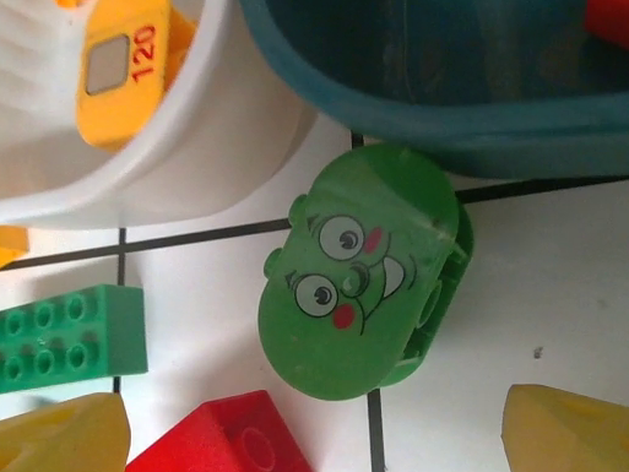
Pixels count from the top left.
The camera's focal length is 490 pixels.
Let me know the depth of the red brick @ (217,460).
0.120m
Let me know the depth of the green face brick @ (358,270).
0.113m
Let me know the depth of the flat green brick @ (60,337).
0.167m
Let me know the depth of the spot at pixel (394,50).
0.147m
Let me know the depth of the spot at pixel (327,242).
0.118m
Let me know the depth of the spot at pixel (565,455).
0.073m
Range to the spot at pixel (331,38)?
0.118m
